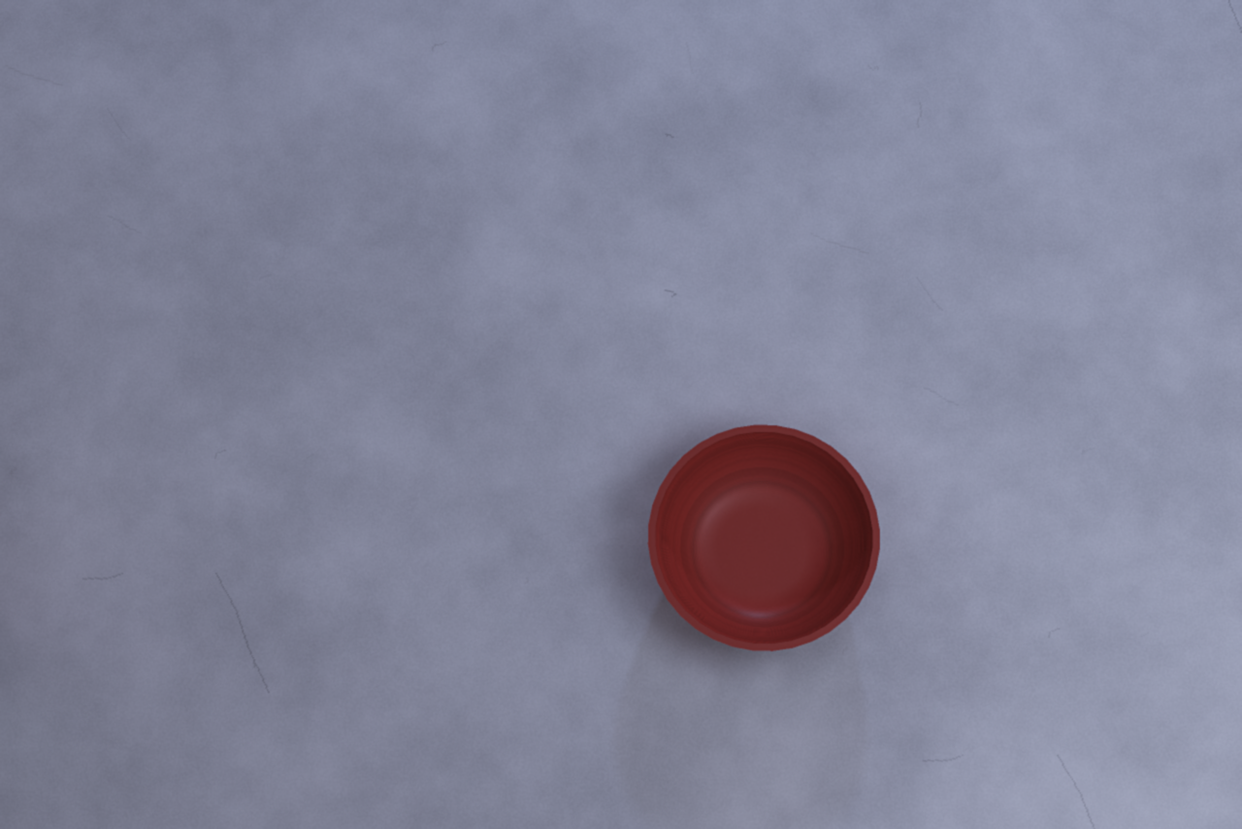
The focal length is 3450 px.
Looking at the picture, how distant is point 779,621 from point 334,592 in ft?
0.603

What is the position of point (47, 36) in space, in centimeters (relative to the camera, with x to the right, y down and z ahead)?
(-24.7, -16.3, 148.5)

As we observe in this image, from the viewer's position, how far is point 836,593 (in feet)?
4.615

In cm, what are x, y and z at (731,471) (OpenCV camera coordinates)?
(4.5, 2.3, 142.3)

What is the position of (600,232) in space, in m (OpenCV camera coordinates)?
(-0.009, -0.077, 1.462)

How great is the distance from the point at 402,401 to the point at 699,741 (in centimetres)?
18.9

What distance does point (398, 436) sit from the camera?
1439mm

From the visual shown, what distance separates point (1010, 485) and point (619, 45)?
254 millimetres

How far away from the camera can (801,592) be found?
4.650ft

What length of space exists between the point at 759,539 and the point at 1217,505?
191 millimetres

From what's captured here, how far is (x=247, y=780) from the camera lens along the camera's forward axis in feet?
4.597

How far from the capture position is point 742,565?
1420 millimetres

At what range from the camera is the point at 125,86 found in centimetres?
147.9

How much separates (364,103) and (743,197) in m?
0.168

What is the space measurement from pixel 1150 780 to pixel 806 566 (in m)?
0.164

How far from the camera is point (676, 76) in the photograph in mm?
1480

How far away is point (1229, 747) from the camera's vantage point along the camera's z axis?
140.5 cm

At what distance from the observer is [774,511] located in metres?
1.426
